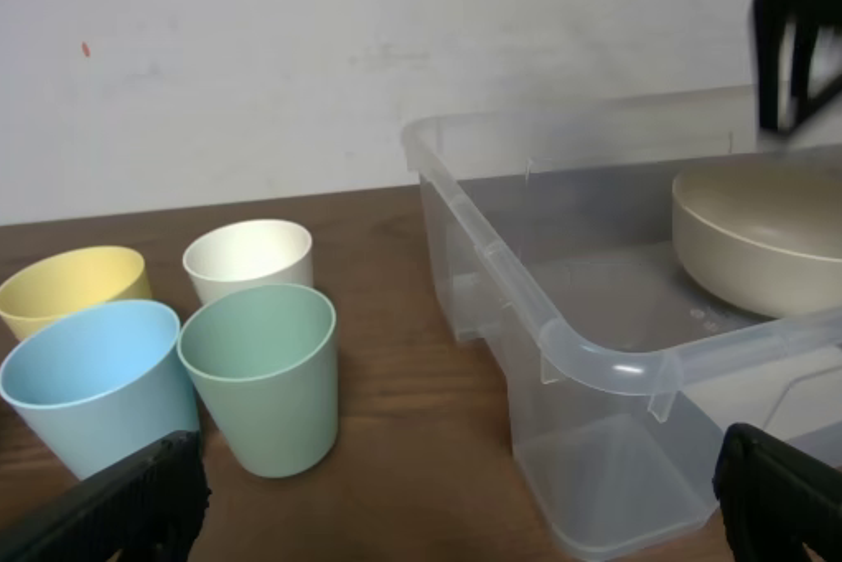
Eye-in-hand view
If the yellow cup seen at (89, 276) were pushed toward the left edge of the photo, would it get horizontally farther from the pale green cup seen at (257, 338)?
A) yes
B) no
A

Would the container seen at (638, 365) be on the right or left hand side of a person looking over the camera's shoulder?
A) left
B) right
B

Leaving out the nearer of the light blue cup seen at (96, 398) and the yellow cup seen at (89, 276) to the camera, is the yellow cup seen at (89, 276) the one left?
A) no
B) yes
B

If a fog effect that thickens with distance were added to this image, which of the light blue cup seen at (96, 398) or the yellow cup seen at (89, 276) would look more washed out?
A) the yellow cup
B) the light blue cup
A

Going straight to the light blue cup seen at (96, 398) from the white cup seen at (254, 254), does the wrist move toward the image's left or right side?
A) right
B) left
B

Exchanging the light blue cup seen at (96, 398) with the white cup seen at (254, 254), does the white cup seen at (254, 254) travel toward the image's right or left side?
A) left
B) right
A

